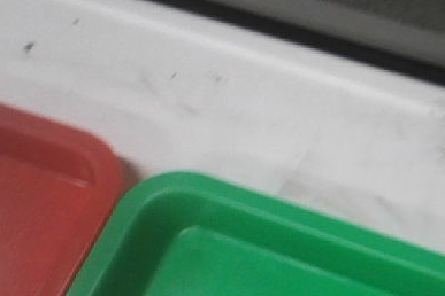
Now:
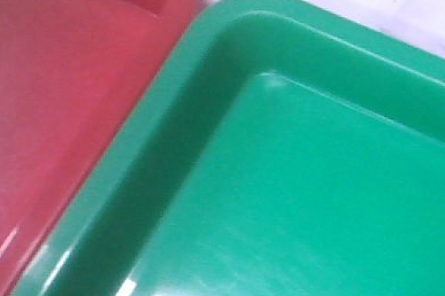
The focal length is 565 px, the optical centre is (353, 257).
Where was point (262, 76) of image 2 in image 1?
[186, 229]
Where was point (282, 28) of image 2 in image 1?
[197, 196]
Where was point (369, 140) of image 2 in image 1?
[282, 280]
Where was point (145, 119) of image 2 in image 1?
[81, 290]
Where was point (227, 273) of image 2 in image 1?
out of view
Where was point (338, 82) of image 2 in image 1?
[251, 233]
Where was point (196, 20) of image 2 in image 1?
[122, 196]
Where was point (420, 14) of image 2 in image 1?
[320, 163]
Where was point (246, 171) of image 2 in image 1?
out of view
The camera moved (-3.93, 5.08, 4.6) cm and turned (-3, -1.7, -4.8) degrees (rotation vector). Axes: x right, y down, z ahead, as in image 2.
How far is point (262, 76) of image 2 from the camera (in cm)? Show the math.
In image 1: (186, 229)
Lens distortion: small
Corrected for the turn = (186, 229) rotated by (3, 1.7, 4.8) degrees = (207, 186)
Shift in y = 186 − 76 = 110 px
Pixels from centre = 186 − 257 = -71 px
Depth = (focal length × move down − pixels from centre × move ahead) / shift = (565 × 5.08 − (-71) × 4.6) / 110 = (2870.2 − (-326.6)) / 110 = 3196.8 / 110 = 29.1 cm
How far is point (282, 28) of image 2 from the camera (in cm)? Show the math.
In image 1: (197, 196)
Lens distortion: small
Corrected for the turn = (197, 196) rotated by (3, 1.7, 4.8) degrees = (221, 154)
Shift in y = 154 − 28 = 126 px
Pixels from centre = 154 − 257 = -103 px
Depth = (focal length × move down − pixels from centre × move ahead) / shift = (565 × 5.08 − (-103) × 4.6) / 126 = (2870.2 − (-473.8)) / 126 = 3344 / 126 = 26.5 cm
